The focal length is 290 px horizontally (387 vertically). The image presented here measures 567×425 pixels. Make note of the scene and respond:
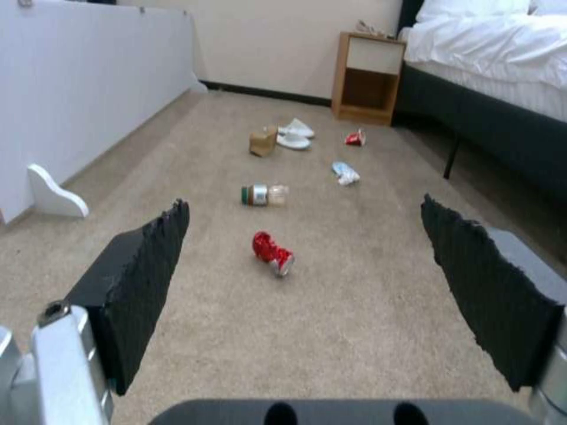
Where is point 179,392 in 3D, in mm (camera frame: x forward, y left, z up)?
(492, 180, -231)

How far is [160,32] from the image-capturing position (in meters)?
1.583

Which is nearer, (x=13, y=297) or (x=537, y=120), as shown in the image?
(x=13, y=297)

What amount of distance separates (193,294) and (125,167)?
2.153 ft

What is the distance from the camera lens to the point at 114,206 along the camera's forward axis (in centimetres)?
90.0

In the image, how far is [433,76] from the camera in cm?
159.1

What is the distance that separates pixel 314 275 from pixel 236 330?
0.829ft

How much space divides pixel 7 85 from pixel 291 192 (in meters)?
0.844

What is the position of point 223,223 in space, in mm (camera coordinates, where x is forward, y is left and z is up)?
(905, 190, -24)

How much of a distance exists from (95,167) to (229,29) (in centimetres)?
144.5

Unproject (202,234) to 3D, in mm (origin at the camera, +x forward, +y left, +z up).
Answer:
(849, 240, -47)

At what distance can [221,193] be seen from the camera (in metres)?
1.049

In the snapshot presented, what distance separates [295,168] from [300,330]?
769mm

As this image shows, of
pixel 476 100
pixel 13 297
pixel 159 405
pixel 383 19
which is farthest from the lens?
pixel 383 19

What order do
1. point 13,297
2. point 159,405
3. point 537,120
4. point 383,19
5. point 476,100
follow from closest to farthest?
point 159,405, point 13,297, point 537,120, point 476,100, point 383,19

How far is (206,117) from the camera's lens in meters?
1.718

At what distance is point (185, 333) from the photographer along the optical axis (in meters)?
0.584

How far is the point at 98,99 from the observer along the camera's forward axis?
1.069 m

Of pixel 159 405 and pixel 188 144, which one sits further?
pixel 188 144

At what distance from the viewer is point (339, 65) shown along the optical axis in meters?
2.096

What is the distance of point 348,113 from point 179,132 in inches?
46.62

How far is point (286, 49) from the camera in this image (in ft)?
7.236

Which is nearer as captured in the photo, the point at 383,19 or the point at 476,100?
the point at 476,100
